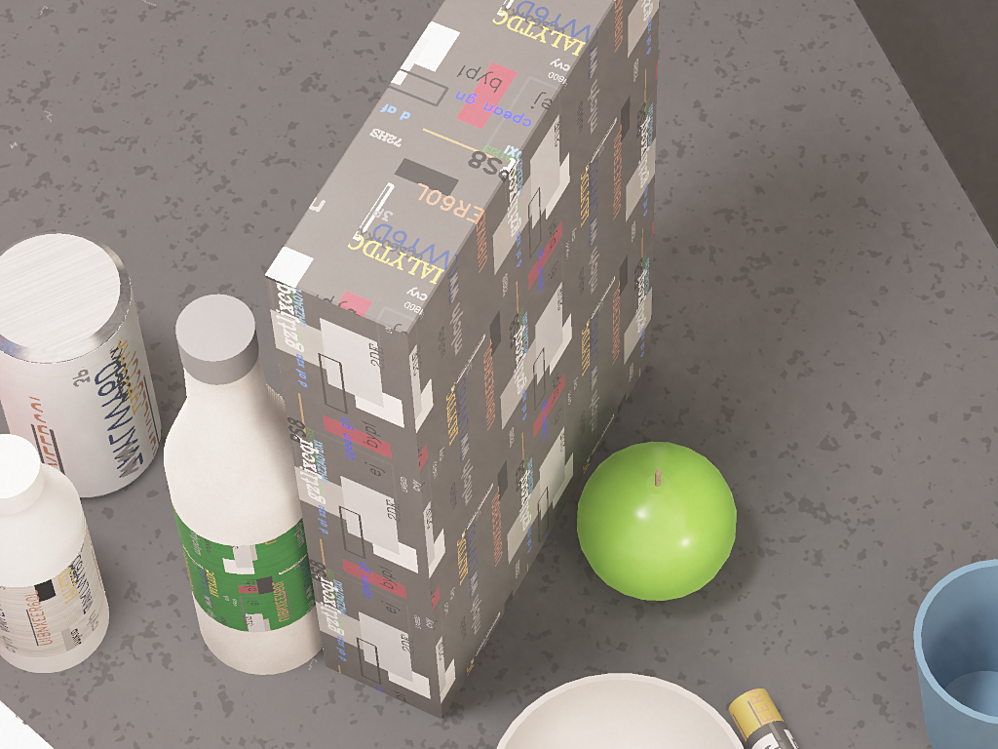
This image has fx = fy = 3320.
- Quick one: depth of the bottle @ (239, 496) in cm?
- 131 cm
- Find the depth of the box @ (466, 324). Report lengths in cm.
- 122 cm
- Quick one: the spot at (411, 149) or the can @ (76, 361), which is farther out from the camera?
- the can @ (76, 361)
- need distance the can @ (76, 361) to the bottle @ (239, 496)
Report lengths in cm.
- 12 cm
